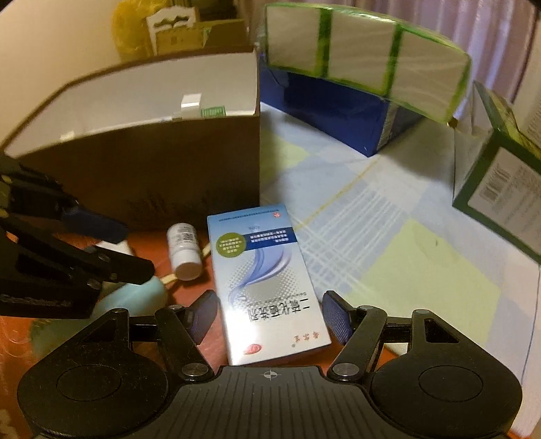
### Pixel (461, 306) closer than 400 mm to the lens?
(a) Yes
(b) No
(a)

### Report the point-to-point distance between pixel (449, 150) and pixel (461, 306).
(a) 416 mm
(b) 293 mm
(b)

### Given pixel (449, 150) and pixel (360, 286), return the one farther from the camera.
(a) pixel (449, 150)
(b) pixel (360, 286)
(a)

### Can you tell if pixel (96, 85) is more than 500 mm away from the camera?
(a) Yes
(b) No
(b)

